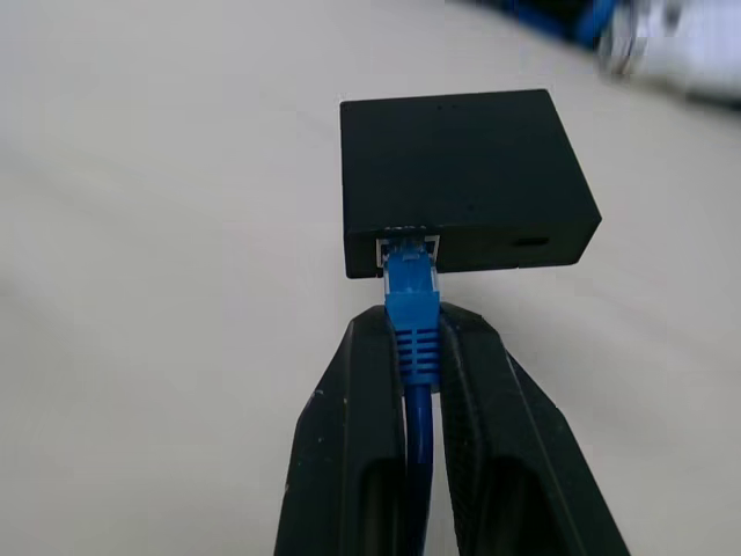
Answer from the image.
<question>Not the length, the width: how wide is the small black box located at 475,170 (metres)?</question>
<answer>I'd estimate 0.054 m.</answer>
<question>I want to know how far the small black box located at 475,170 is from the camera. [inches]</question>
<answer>Somewhere near 4.0 in.</answer>
